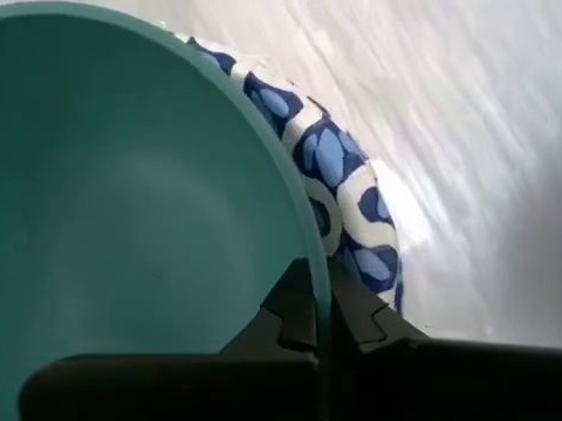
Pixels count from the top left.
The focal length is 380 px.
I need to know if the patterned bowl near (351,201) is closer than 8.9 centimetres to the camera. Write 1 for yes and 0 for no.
0

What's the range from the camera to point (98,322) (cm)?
Point (98,322) sits about 14.5 centimetres away.

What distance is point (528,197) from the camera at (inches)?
That's 6.6 inches.

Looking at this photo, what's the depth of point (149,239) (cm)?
14.3 centimetres or so.

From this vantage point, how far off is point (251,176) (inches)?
Around 4.8 inches.

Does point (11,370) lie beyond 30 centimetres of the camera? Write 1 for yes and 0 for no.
0

